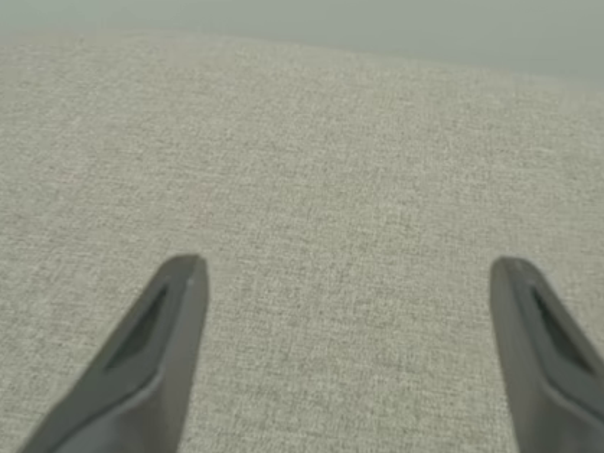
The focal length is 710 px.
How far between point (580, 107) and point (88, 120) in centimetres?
25.2

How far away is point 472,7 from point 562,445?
650 mm

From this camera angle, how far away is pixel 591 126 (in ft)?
1.139

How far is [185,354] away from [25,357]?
150 millimetres

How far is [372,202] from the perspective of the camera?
0.287m

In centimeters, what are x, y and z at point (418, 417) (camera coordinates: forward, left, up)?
(20.4, -3.5, -5.6)

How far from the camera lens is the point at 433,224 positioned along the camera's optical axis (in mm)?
275

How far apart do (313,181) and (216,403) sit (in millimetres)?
120

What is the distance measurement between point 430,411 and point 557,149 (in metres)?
0.171

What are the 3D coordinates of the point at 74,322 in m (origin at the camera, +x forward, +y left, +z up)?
(0.231, 0.074, -0.031)

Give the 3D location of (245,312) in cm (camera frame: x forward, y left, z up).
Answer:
(23.6, 1.8, -2.9)

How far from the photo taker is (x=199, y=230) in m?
0.269

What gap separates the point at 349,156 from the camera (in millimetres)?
315

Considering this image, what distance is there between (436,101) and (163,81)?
5.72 inches

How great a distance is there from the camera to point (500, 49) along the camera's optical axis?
27.09 inches

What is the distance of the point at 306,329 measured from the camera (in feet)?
0.754

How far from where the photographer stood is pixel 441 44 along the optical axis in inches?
27.37

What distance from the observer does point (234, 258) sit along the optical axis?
257mm
